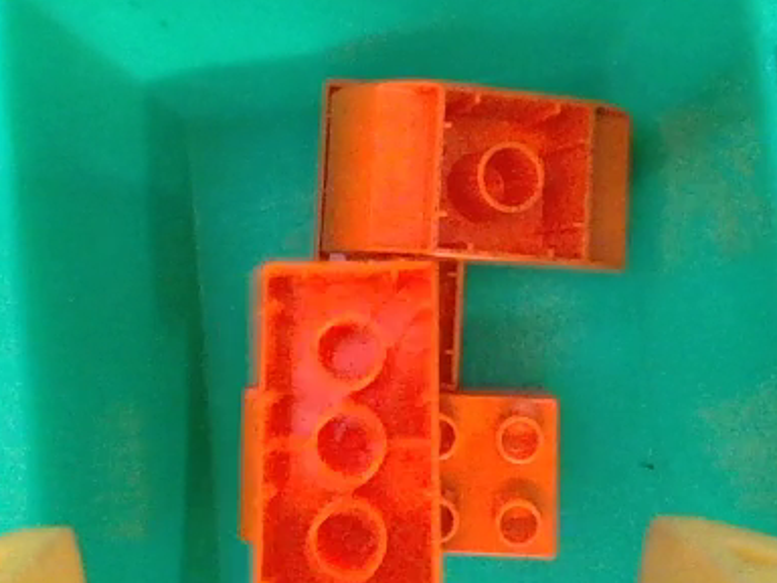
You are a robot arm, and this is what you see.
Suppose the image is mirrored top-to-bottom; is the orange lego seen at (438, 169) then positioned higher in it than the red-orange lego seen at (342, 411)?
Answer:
no
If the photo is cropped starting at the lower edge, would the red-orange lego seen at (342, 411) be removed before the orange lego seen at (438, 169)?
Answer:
yes
